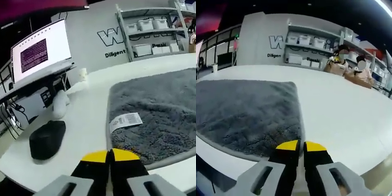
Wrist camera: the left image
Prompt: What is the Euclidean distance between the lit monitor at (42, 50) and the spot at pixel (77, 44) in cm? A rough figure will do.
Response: 256 cm

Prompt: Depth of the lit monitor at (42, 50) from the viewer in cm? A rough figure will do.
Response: 42 cm

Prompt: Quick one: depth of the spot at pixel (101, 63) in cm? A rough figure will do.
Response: 279 cm

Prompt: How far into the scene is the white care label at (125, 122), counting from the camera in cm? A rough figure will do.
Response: 16 cm

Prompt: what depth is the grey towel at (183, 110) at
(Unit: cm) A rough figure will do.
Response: 13 cm

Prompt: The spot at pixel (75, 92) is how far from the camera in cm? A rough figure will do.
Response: 49 cm

